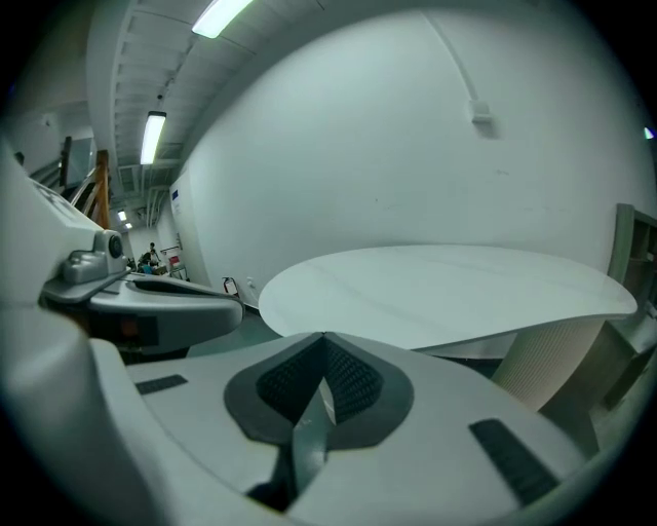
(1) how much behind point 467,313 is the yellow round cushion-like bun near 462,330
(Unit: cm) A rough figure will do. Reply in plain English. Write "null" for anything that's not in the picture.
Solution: null
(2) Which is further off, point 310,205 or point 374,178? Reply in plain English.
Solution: Ranking point 310,205 and point 374,178 by depth, the farther comes out as point 310,205.
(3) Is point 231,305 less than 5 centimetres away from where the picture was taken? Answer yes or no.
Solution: No
